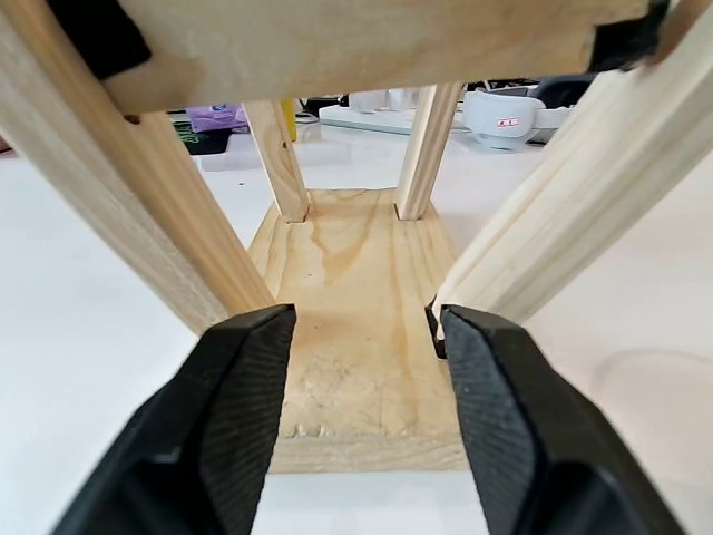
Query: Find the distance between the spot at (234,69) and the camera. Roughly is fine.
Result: ~7 cm
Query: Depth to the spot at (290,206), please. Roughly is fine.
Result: ~25 cm
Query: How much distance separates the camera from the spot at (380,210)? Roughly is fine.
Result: ~27 cm
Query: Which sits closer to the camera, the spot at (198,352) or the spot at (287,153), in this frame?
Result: The spot at (198,352)
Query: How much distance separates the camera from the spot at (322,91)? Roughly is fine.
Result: ~7 cm
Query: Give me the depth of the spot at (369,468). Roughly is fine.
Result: ~13 cm
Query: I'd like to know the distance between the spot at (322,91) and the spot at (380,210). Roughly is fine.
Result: ~21 cm
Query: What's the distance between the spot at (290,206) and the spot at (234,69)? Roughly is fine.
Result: ~19 cm
